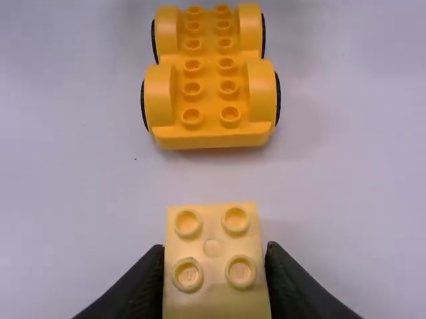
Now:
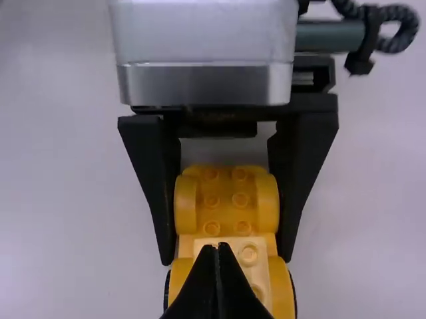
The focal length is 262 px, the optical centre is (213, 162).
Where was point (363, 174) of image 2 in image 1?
[356, 33]
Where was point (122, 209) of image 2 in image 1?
[105, 64]
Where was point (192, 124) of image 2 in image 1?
out of view
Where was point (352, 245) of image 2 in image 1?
[343, 85]
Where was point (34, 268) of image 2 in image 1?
[12, 109]
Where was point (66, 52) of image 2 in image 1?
out of view
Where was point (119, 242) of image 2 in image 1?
[100, 88]
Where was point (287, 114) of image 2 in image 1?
out of view
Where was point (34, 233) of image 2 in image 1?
[14, 84]
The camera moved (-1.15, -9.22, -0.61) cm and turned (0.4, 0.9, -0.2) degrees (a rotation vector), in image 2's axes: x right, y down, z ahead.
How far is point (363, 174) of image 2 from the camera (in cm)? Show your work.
Same point in image 1: (356, 33)
Lens distortion: small
Without the rotation = (356, 33) rotated by (-0.4, -0.9, 0.2) degrees = (351, 37)
Parallax in y = 37 − 174 = -137 px
Pixels from centre = 37 − 162 = -125 px
Depth = (focal length × move down − pixels from centre × move ahead) / parallax = (262 × (-9.22) − (-125) × (-0.61)) / (-137) = (-2415.64 − 76.25) / (-137) = -2491.89 / (-137) = 18.2 cm
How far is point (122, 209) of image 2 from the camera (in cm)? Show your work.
Same point in image 1: (105, 64)
Lens distortion: small
Without the rotation = (105, 64) rotated by (-0.4, -0.9, 0.2) degrees = (101, 65)
Parallax in y = 65 − 209 = -144 px
Pixels from centre = 65 − 162 = -97 px
Depth = (focal length × move down − pixels from centre × move ahead) / parallax = (262 × (-9.22) − (-97) × (-0.61)) / (-144) = (-2415.64 − 59.17) / (-144) = -2474.81 / (-144) = 17.2 cm
